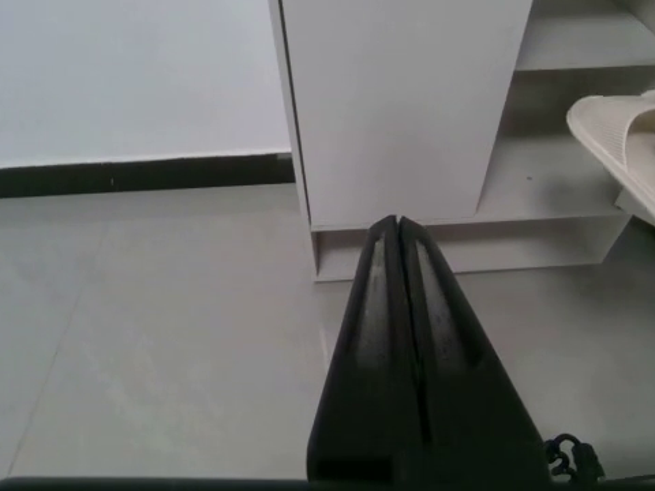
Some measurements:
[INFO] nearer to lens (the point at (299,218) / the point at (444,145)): the point at (444,145)
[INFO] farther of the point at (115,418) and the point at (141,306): the point at (141,306)
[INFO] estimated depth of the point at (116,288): 27.0 inches
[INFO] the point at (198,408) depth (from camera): 22.7 inches
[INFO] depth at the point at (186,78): 25.9 inches
